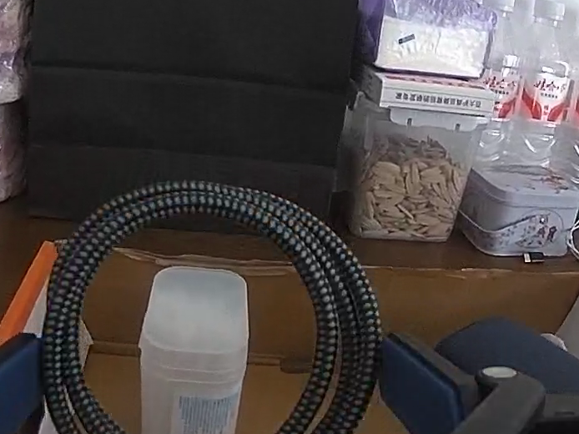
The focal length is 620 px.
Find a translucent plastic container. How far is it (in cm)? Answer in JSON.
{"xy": [194, 342], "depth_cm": 24.4}
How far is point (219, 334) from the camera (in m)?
0.248
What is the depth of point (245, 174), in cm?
51.1
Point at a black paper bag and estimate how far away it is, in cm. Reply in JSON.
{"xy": [203, 25], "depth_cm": 47.3}
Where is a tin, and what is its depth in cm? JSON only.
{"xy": [520, 209], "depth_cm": 50.6}
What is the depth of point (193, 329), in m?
0.249
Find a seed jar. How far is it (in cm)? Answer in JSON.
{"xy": [411, 175], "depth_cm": 50.8}
